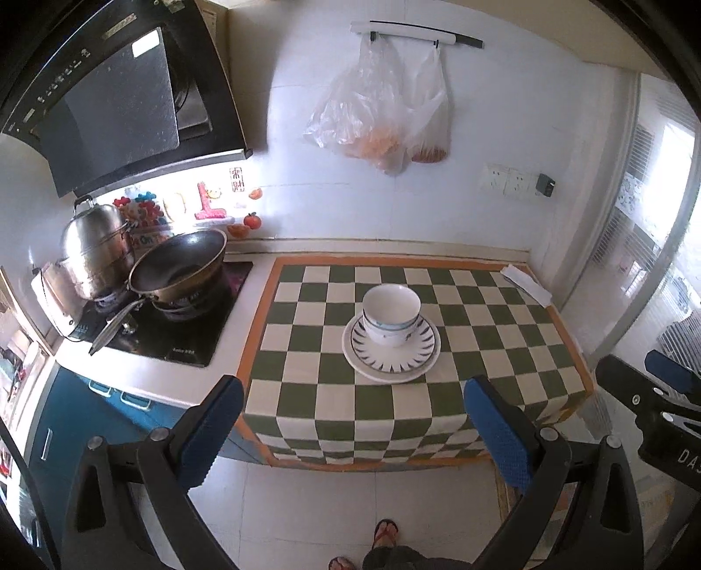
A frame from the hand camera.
Of the two, the surface at 382,518 and the surface at 363,423, which is closest to the camera? Answer: the surface at 363,423
Quick one: depth of the surface at 351,251? Roughly is fine. Answer: 34 inches
How much distance separates the camera from the surface at 440,180? Roughly is fine. Answer: 28 inches
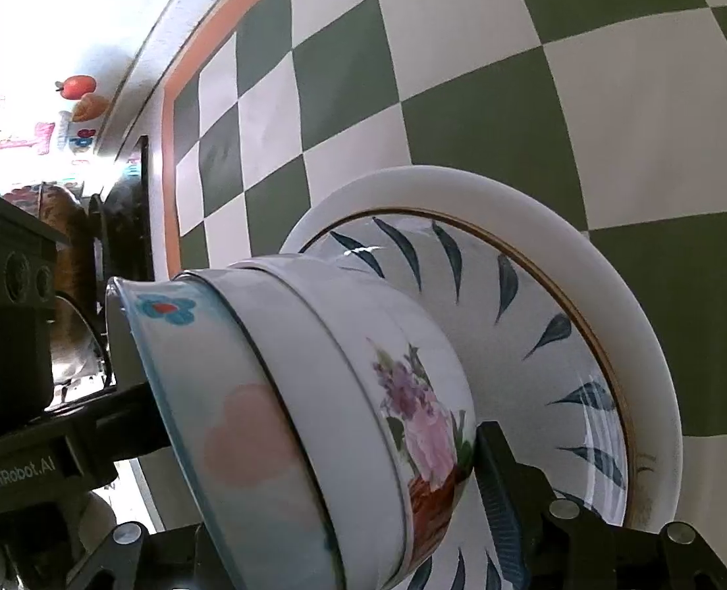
Of the two, the surface at 379,460 and the surface at 212,136, which is closest to the camera? Answer: the surface at 379,460
Quick one: depth of the surface at 564,573? Roughly is fine. Answer: 2 inches
How much distance separates the camera from the surface at 56,260? Roughly is fine. Answer: 15 inches
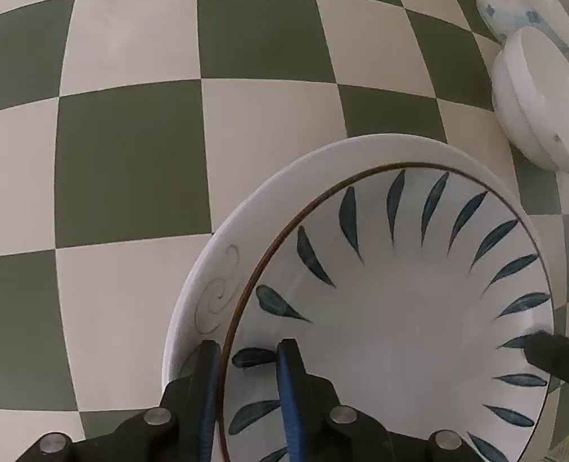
Of the two, the surface at 26,276 and the surface at 293,401, which is closest to the camera? Answer: the surface at 293,401
Quick one: depth of the surface at 333,73? Roughly is fine. Answer: 7 inches
How much distance separates the camera from the surface at 104,215? Roughly is fine. Answer: 6 inches
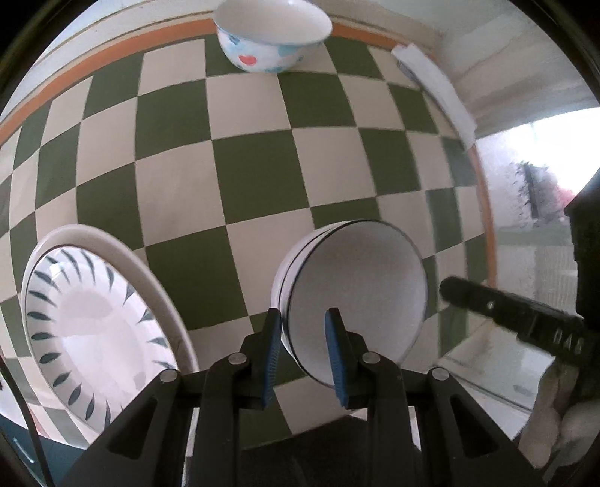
Of the two, the surface at 356,323 and the surface at 392,217, which is closest to the camera? Answer: the surface at 356,323
Quick one: depth of the surface at 418,167? Roughly is fine. Answer: 10 inches
How much distance separates the camera from the surface at 113,233? Roughly is fine. Answer: 6 inches
